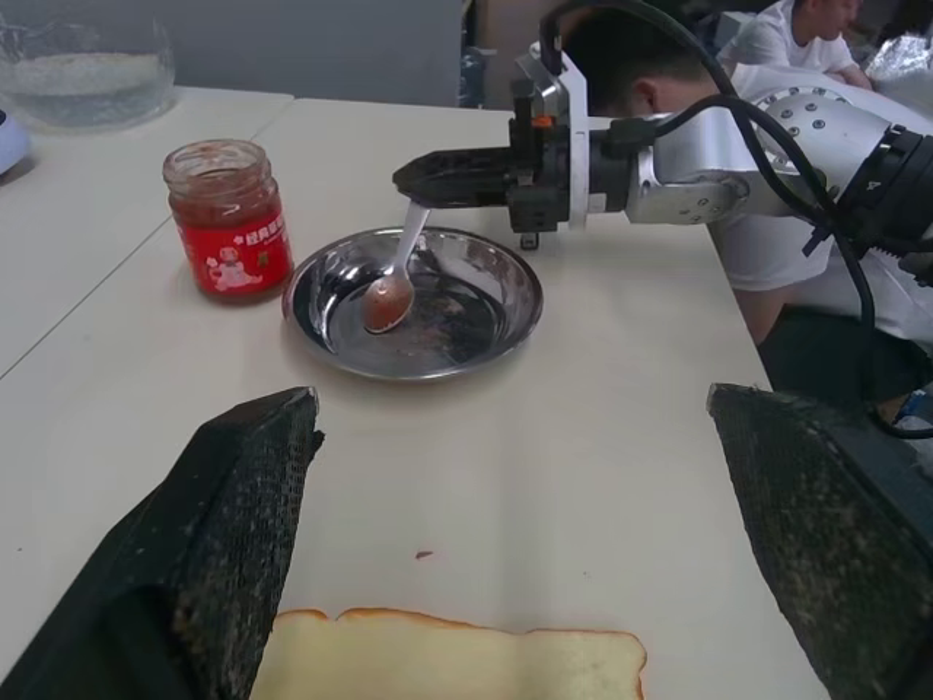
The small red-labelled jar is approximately 0.06 metres in width.
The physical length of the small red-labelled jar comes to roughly 0.09 metres.
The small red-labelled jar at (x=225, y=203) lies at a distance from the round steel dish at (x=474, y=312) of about 0.15 metres.
